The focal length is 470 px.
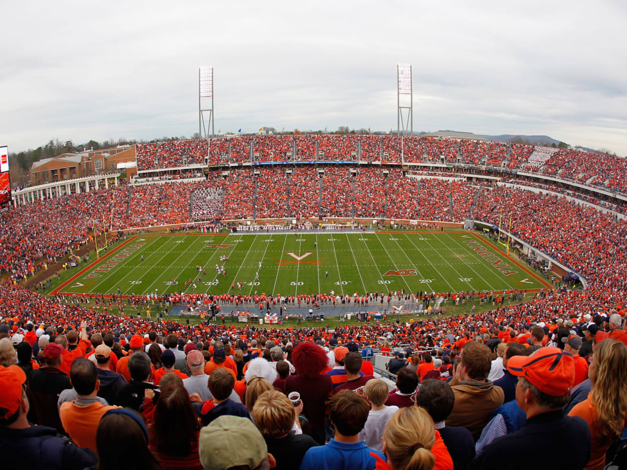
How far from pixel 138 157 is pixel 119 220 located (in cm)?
1777

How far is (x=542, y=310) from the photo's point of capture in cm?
2331

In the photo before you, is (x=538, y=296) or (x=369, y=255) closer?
(x=538, y=296)

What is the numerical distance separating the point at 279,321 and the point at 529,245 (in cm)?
2516

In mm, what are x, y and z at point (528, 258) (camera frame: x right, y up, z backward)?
(18769, -2030, -40594)

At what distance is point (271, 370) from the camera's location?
7.21 meters

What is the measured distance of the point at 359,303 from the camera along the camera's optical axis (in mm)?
31844

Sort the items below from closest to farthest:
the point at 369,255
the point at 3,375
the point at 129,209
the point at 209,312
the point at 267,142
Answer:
the point at 3,375 → the point at 209,312 → the point at 369,255 → the point at 129,209 → the point at 267,142

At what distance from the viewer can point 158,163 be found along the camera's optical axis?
68438 millimetres

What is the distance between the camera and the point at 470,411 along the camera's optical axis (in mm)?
4621

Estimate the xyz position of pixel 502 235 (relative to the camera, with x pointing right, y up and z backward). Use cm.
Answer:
(1938, -3, -4759)

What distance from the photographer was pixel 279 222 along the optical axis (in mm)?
56094

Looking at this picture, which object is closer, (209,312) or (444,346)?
(444,346)

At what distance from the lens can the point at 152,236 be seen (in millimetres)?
50969

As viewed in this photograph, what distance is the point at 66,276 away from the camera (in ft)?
127

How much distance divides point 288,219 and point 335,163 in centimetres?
1759

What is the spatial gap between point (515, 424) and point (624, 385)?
92 centimetres

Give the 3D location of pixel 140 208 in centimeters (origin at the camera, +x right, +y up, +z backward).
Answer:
(-2102, 327, -5659)

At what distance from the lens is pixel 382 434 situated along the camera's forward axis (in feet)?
15.3

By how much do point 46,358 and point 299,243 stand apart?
41.5 metres

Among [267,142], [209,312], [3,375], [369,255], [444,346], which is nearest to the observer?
[3,375]

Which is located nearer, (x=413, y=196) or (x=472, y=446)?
(x=472, y=446)

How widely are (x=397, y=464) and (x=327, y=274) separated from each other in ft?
113
